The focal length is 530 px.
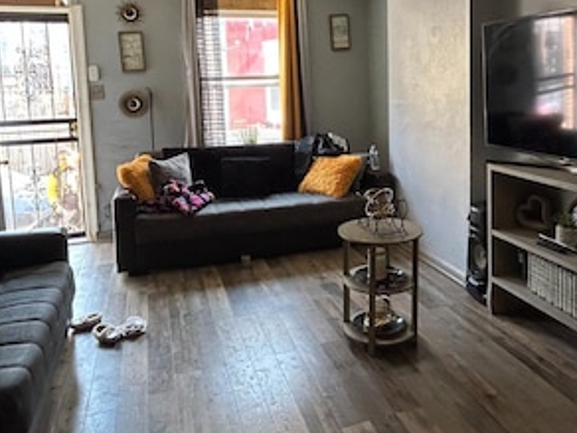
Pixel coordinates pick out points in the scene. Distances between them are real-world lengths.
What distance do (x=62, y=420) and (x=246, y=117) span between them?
10.5ft

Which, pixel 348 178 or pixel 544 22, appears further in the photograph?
pixel 348 178

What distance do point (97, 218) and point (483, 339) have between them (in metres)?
3.37

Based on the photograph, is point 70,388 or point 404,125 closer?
point 70,388

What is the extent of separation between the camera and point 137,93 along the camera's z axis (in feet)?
15.1

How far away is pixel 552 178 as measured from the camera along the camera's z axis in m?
2.36

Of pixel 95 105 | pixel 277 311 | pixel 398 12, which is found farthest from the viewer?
pixel 95 105

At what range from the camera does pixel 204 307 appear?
3.28 m

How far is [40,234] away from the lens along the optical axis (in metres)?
2.89

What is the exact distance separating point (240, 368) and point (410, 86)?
2273 millimetres

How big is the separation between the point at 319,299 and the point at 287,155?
62.3 inches

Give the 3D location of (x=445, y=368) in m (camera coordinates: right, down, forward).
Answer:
(0.72, 0.67, 2.49)

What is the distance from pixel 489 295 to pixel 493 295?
2 cm

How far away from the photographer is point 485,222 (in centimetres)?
294

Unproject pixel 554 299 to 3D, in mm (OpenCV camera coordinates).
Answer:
(1273, 384, 2522)

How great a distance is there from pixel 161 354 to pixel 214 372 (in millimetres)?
343

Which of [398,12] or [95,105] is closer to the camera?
[398,12]

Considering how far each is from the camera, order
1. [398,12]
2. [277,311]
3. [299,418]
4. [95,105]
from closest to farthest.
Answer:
[299,418], [277,311], [398,12], [95,105]

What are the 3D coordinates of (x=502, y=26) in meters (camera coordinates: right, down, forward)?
(1.13, -0.99, 2.59)

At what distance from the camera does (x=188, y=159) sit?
433 cm

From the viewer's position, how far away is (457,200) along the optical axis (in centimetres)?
336

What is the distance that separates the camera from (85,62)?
443cm

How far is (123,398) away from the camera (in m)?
2.45
